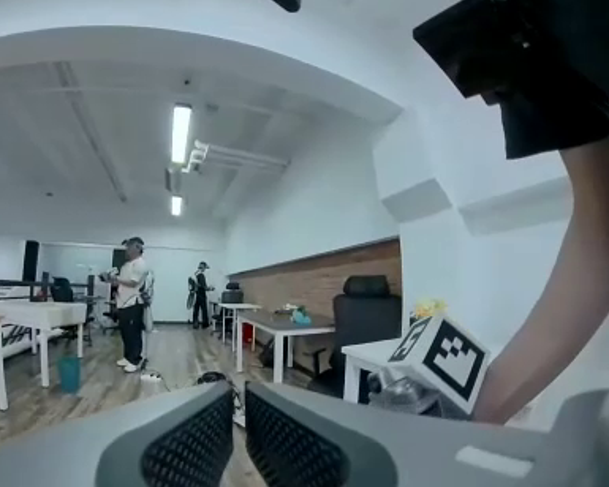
**Question:** Let me know the depth of the spot at (274,318). No need to be exact.
**Answer:** 210 cm.

**Question:** What's the z-distance of the spot at (339,367) from the camera? No need to be exact.
**Answer:** 168 cm.

**Question:** Is the spot at (378,298) located more distant from the camera compared to the spot at (323,212)? Yes or no?
**Answer:** No.

**Question:** For this image, determine the depth of the spot at (43,95). No need to be exact.
**Answer:** 163 cm.

**Question:** Report the depth value at the spot at (334,345). No need to be exact.
**Answer:** 177 cm.

**Question:** How far off is the spot at (135,103) from whoever took this picture? No need to be exact.
**Answer:** 240 cm.

